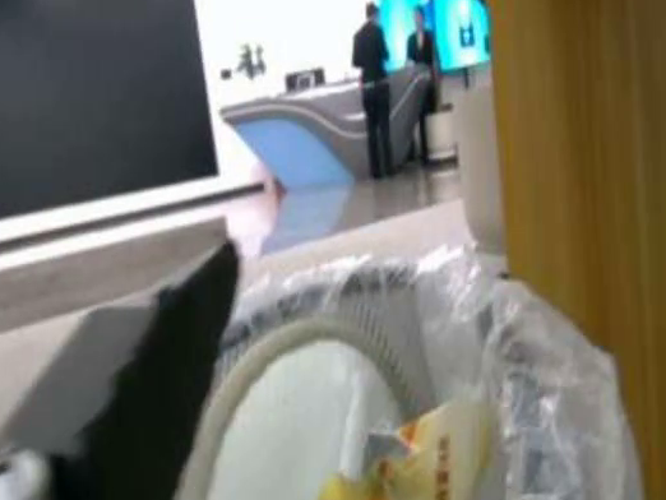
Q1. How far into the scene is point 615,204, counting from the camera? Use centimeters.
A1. ~71.1 centimeters

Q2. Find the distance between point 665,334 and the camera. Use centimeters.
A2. ~77.9 centimeters

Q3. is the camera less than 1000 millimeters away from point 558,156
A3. yes

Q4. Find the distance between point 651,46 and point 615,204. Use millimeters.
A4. ~163 millimeters

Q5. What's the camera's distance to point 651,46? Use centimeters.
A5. ~73.4 centimeters

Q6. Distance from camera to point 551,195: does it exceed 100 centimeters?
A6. no

